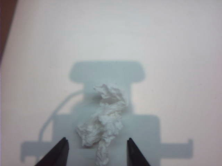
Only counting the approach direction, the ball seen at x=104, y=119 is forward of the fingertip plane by 62 millimetres.
